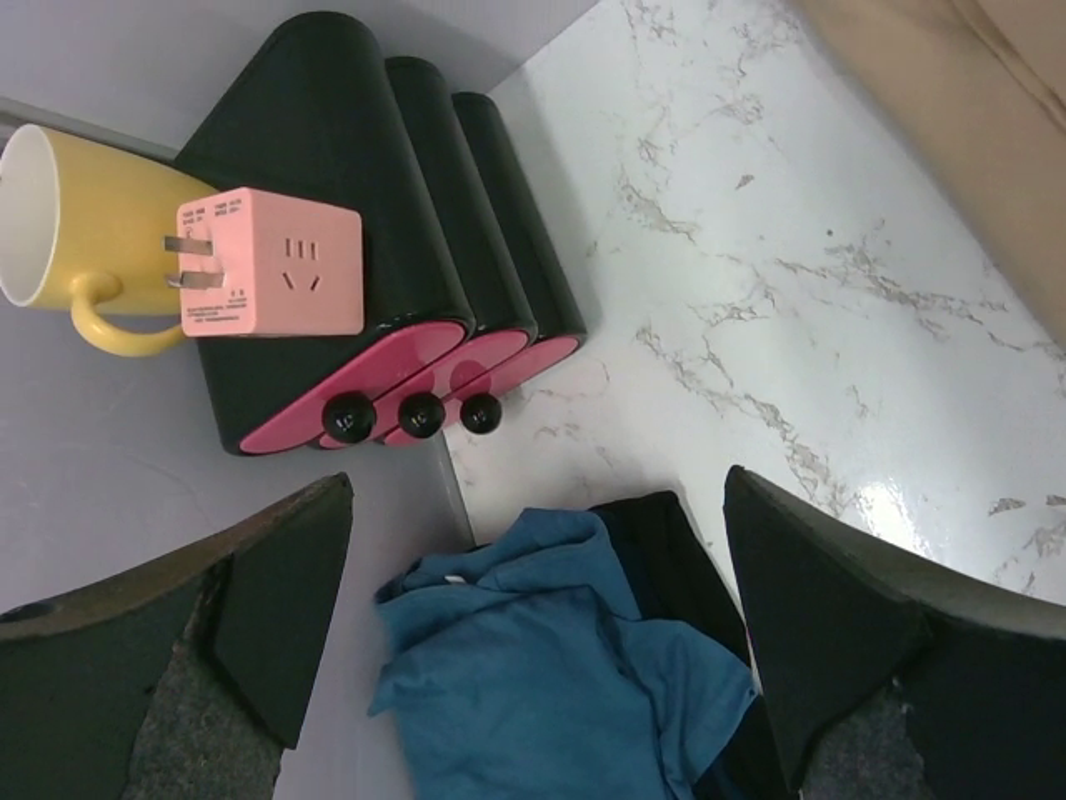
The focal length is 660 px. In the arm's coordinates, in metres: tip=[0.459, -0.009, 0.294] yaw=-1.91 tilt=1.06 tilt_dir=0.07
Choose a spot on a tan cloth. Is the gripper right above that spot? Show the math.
Tan cloth: at (968, 74)
Where the gripper would land: (817, 451)
Gap right in the image ≈ 0.080 m
Gap up in the image ≈ 0.195 m
Image right, in the arm's axes = (cos(yaw), sin(yaw)) = (cos(-1.91), sin(-1.91)) = (-0.333, -0.943)
Image up, in the arm's axes = (-sin(yaw), cos(yaw)) = (0.943, -0.333)
Move = gap right × image right + gap up × image up = 0.080 × (-0.333, -0.943) + 0.195 × (0.943, -0.333) = (0.157, -0.140) m
Target = tip + move = (0.459, -0.009) + (0.157, -0.140) = (0.616, -0.149) m
Distance to move = √(0.157² + (-0.140)²) = 0.210 m
Lined up (within 0.02 m)? 0.210 ≥ 0.02, so no
